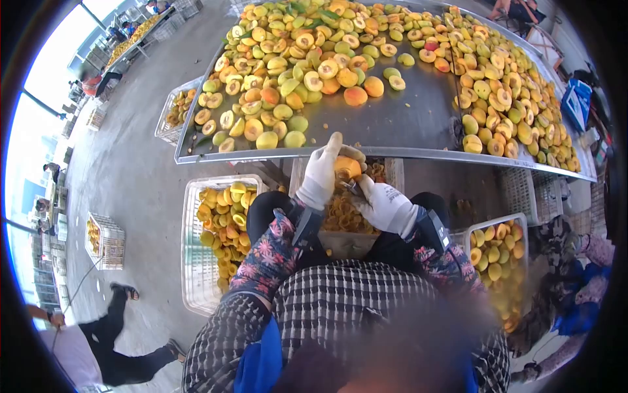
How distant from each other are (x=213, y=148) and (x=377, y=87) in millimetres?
537

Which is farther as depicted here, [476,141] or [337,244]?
[337,244]

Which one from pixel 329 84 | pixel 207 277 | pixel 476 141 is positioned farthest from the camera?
pixel 207 277

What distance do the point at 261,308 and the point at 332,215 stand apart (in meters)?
0.525

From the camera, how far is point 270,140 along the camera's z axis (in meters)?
0.506

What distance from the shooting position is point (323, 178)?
33.1cm

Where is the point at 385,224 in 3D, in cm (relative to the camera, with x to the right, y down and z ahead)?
(12.1, 5.3, 31.9)

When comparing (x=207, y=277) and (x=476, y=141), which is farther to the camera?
(x=207, y=277)

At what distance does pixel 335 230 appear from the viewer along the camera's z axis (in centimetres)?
74.3

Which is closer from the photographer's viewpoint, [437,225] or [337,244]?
[437,225]

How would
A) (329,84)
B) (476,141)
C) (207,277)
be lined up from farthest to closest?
(207,277), (329,84), (476,141)

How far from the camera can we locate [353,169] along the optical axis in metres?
0.356

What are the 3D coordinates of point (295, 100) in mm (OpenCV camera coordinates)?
(-50, -256, 515)

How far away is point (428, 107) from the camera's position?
1.609ft

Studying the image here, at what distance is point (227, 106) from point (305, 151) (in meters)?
0.422

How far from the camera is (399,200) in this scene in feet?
1.072

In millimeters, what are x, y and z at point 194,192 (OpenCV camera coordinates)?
(-494, -2, 736)

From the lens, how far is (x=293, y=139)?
0.498 meters

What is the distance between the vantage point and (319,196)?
0.343m

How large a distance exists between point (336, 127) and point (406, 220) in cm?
31.9

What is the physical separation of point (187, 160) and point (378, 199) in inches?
21.73

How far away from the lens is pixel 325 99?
1.883 feet

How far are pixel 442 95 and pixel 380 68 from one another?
0.249 meters
